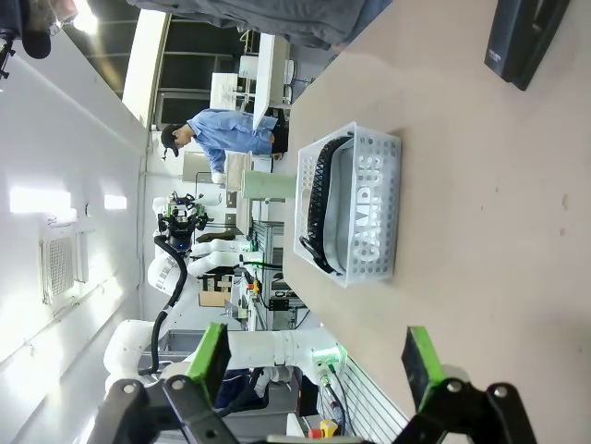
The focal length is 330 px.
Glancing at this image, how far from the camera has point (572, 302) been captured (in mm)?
179

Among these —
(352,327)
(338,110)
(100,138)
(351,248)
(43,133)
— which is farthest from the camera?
(100,138)

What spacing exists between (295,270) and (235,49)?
17.069 ft

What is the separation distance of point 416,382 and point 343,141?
366 mm

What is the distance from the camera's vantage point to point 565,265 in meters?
0.19

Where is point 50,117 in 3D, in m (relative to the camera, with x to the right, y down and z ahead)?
(-1.993, -0.908, 2.084)

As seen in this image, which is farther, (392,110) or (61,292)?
(61,292)

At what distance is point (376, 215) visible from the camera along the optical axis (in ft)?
1.41

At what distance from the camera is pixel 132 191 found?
4.54 metres

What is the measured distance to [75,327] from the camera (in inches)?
102.33

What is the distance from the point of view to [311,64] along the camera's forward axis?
3292 mm

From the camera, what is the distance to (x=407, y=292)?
1.331ft

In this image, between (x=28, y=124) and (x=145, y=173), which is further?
(x=145, y=173)

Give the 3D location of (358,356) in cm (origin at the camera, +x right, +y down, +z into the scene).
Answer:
(10.6, 21.6, 53.4)

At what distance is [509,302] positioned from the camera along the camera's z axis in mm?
245

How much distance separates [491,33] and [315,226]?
1.062 ft

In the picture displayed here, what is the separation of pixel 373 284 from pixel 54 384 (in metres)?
2.89

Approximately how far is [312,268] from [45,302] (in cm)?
248.4

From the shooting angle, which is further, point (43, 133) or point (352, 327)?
point (43, 133)

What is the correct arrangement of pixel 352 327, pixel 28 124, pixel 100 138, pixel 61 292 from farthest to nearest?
pixel 100 138
pixel 61 292
pixel 28 124
pixel 352 327

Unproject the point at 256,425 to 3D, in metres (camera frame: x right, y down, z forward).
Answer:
(-0.413, 2.018, 3.020)

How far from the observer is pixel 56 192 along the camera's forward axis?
7.678ft

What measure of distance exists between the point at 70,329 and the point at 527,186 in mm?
3352
